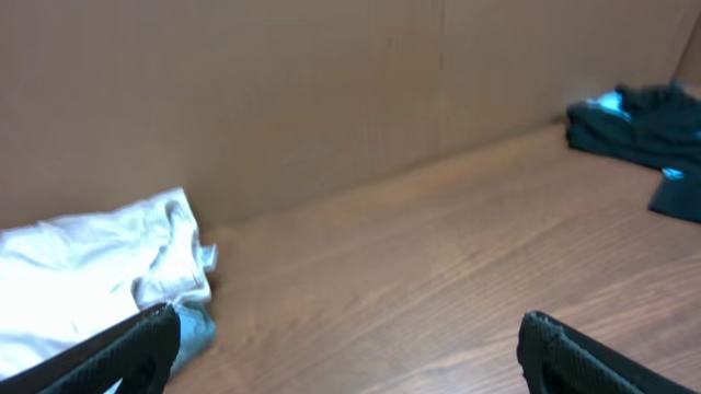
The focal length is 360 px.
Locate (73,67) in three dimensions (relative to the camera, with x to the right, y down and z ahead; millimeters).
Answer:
(-334, -157, 423)

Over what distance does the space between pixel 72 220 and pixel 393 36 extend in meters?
0.536

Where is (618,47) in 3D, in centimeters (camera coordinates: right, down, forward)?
(55.9, -31.6, 73.8)

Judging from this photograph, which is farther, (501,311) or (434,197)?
(434,197)

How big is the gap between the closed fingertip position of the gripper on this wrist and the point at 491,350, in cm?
36.1

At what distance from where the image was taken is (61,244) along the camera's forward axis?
0.471m

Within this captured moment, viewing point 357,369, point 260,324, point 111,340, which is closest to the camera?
point 111,340

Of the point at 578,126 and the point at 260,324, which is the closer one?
the point at 260,324

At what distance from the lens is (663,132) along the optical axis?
2.104 ft

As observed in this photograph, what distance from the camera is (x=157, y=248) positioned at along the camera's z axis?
18.93 inches

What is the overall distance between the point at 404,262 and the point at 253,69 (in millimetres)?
348

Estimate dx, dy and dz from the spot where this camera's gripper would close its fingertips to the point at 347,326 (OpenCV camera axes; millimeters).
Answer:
(-4, 126, 345)

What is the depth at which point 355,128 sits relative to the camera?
0.616m

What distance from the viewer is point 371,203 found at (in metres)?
0.639

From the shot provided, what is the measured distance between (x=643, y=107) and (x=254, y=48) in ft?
2.517

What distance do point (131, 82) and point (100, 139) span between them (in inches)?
3.73

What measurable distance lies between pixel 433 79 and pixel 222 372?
0.544 m

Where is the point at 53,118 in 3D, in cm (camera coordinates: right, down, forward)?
(-37.9, -10.1, 44.7)

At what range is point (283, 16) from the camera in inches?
18.65

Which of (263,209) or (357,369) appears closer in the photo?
(357,369)

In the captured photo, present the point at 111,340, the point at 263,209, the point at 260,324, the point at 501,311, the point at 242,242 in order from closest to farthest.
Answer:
1. the point at 111,340
2. the point at 501,311
3. the point at 260,324
4. the point at 242,242
5. the point at 263,209

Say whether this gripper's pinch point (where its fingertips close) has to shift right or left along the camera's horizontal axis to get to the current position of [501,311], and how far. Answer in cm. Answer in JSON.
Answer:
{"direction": "right", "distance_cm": 18.2}

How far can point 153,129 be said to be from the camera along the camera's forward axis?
498mm

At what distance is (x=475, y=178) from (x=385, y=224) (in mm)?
205

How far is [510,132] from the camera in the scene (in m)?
0.764

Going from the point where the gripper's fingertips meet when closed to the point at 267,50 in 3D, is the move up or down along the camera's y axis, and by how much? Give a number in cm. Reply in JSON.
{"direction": "up", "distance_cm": 23.8}

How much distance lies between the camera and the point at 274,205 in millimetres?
650
